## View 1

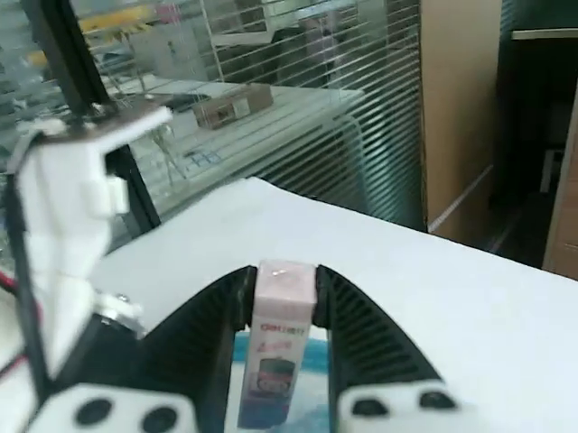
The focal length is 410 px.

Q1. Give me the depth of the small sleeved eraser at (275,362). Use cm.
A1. 13.3 cm.

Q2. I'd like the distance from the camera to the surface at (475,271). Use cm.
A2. 45.3 cm.

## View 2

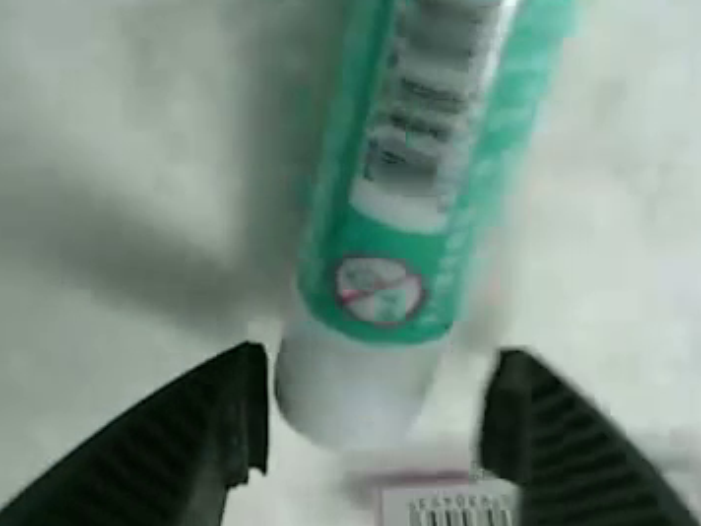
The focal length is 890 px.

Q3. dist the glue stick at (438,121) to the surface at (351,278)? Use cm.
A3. 2.3 cm.

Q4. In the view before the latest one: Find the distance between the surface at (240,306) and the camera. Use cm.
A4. 11.8 cm.

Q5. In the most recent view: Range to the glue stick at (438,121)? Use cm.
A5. 8.8 cm.

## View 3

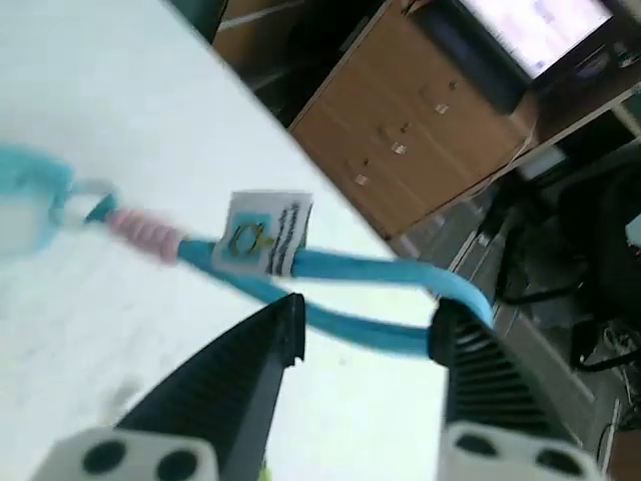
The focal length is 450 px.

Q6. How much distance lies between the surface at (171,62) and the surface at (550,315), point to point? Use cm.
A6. 206.5 cm.

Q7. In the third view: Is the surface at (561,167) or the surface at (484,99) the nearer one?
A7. The surface at (484,99).

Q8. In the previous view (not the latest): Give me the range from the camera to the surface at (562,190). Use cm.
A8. 11.2 cm.

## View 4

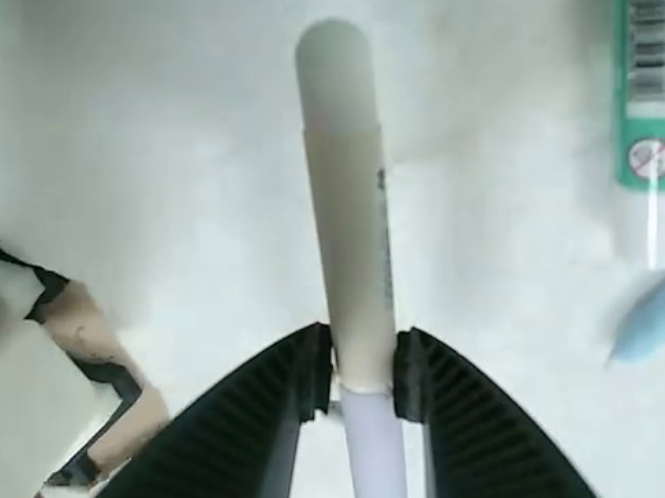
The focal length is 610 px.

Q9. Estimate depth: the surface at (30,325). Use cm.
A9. 20.2 cm.

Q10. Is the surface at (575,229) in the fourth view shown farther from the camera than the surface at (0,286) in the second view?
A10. Yes.

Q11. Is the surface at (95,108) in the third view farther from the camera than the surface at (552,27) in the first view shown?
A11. No.

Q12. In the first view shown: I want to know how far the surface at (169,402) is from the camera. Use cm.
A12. 7.5 cm.

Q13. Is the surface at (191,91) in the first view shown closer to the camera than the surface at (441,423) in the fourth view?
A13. No.

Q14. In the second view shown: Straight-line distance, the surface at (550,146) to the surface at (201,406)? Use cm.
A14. 5.5 cm.

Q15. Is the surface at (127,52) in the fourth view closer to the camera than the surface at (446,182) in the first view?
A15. Yes.

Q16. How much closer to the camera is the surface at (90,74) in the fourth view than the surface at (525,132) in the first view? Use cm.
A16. 159.3 cm.

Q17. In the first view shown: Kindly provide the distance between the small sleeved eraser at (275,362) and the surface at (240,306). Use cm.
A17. 2.8 cm.

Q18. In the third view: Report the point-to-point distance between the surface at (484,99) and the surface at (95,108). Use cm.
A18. 104.8 cm.

